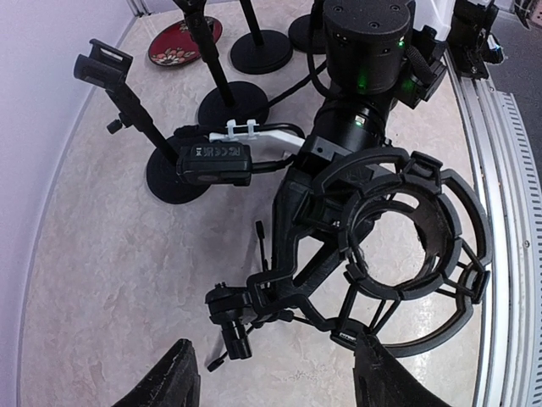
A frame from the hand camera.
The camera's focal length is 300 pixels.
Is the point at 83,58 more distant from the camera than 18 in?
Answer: no
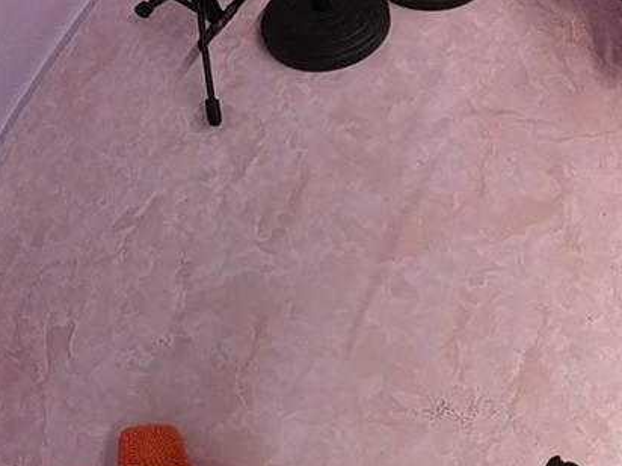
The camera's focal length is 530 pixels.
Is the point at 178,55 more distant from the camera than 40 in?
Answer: no
